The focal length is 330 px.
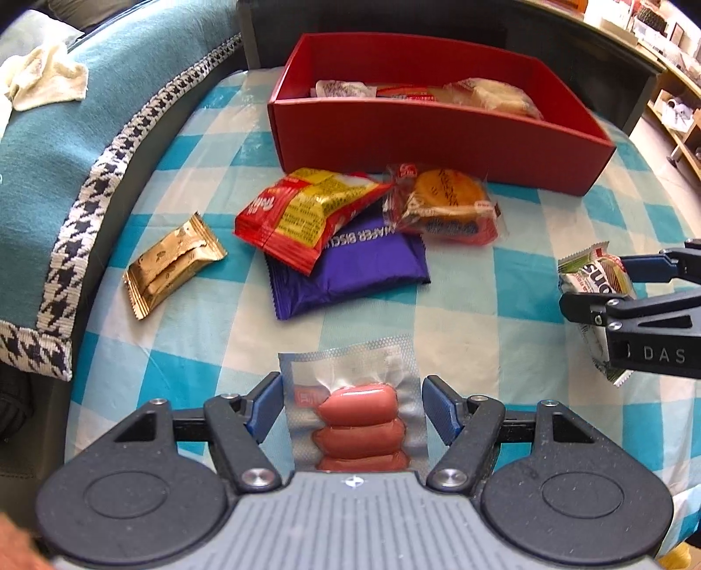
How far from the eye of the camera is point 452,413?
10.0cm

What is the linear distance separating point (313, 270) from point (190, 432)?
124mm

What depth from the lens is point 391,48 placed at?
0.278 m

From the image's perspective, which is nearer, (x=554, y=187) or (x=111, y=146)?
(x=111, y=146)

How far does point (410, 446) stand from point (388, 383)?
0.100 ft

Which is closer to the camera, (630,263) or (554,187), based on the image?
(630,263)

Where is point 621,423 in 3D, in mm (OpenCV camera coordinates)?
(188, 83, 160)

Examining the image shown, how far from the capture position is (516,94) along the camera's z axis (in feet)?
0.824

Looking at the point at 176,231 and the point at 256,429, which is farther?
the point at 176,231

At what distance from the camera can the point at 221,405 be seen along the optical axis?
0.092 metres

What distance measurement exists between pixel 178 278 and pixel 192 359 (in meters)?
0.056

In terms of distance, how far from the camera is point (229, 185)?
0.241 m

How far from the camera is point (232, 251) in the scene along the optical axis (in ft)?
0.699

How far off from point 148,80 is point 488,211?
12.41 inches

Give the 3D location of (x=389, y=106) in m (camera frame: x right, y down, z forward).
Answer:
(0.024, -0.130, 0.186)

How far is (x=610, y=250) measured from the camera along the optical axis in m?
0.218

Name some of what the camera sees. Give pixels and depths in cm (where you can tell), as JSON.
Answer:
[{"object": "purple wafer pack", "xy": [350, 268], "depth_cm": 19.4}, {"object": "gold bar", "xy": [173, 263], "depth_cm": 19.7}, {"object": "cream cloth", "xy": [44, 75]}, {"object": "red box", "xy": [438, 140], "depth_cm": 21.0}, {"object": "red-yellow pack", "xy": [306, 211], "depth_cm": 18.0}, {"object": "wrapped round cake", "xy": [442, 202], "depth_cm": 20.2}]

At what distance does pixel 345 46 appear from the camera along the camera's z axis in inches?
10.93
